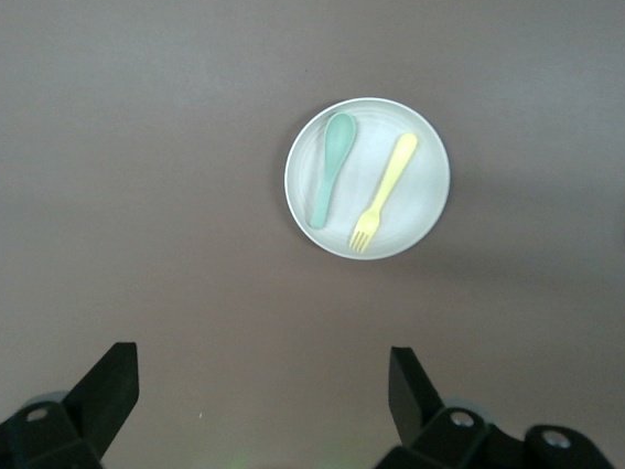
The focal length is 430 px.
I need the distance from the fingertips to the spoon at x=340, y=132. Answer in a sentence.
The spoon is located 15.6 inches from the end effector's fingertips.
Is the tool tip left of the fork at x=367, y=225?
yes
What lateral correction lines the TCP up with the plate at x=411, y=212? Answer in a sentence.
The TCP must translate sideways to align with the plate, by 6.5 inches right.
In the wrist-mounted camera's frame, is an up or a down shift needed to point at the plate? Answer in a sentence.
In the gripper's camera frame, the direction toward the plate is up.
